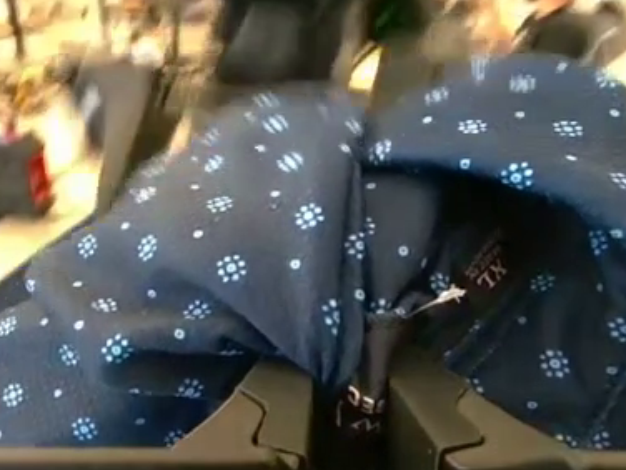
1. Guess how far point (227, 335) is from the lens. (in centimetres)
About 9.5 centimetres from the camera.
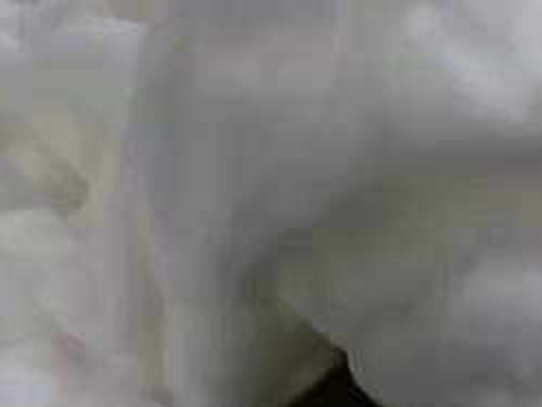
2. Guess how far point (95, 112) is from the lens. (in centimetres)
About 14.4 centimetres from the camera.
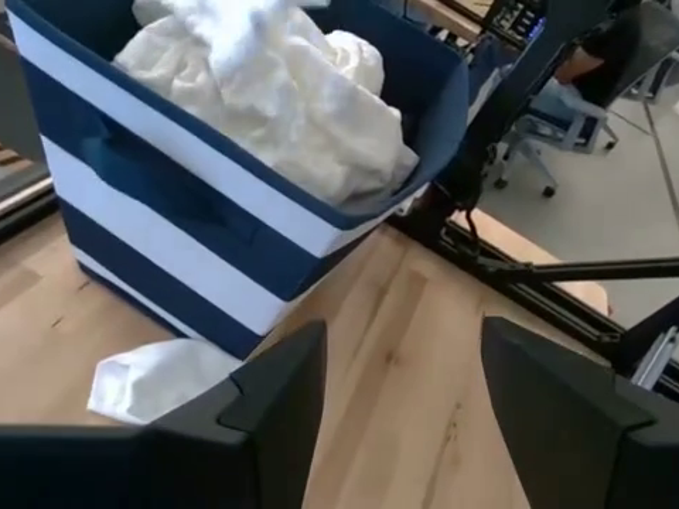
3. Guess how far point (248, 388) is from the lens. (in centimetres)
About 7.1 centimetres from the camera.
